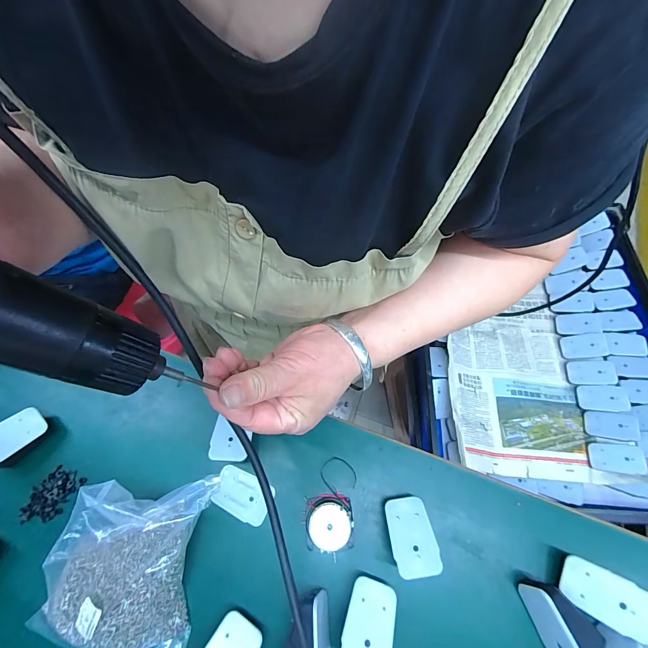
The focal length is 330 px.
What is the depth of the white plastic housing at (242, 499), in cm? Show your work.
Edges: (213, 493), (265, 518)
Real size ≈ 6.7 cm
Size in the image = √((265 - 213)² + (518 - 493)²) = 58 px
Distance = focal length × real size / size in the image = 330 × 6.7 / 58 = 38.1 cm
